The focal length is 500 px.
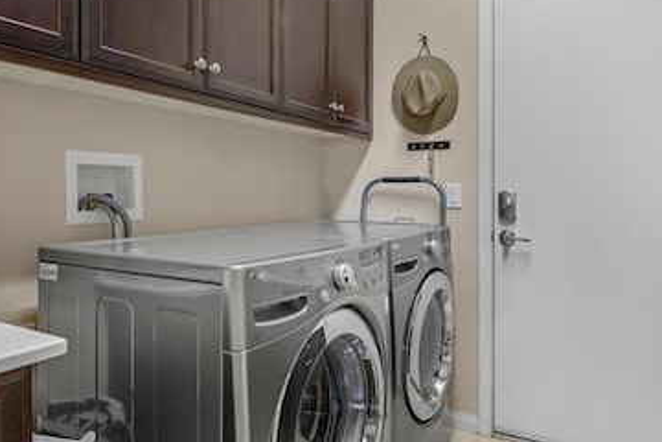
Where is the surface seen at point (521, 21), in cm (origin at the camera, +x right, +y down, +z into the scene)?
(85, -89, 215)

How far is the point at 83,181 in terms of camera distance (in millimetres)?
1601

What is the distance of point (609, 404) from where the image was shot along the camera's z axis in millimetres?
2083

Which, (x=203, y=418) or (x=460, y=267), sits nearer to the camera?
(x=203, y=418)

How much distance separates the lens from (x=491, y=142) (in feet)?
7.36

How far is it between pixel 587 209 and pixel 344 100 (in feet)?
3.74

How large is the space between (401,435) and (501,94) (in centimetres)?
147

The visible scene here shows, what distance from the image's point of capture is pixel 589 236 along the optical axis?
2.07 meters

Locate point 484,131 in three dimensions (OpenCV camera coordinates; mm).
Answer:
(704, -412, 2248)

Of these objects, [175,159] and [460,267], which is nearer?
[175,159]

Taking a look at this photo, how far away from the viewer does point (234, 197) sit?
7.15 ft

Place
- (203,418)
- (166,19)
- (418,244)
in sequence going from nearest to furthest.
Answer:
(203,418) → (166,19) → (418,244)

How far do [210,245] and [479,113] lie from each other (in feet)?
4.68

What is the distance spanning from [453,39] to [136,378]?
1953 millimetres

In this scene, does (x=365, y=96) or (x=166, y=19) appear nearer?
(x=166, y=19)

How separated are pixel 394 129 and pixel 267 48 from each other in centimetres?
92

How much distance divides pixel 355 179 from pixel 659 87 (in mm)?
1391

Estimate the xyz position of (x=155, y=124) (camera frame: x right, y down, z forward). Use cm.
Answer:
(-63, -35, 181)

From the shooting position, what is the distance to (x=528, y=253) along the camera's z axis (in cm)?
220

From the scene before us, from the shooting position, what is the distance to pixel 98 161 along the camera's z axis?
5.33 feet

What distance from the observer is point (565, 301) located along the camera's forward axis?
7.01 ft

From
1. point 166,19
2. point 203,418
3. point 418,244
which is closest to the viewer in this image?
point 203,418

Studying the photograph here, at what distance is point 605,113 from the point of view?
200cm
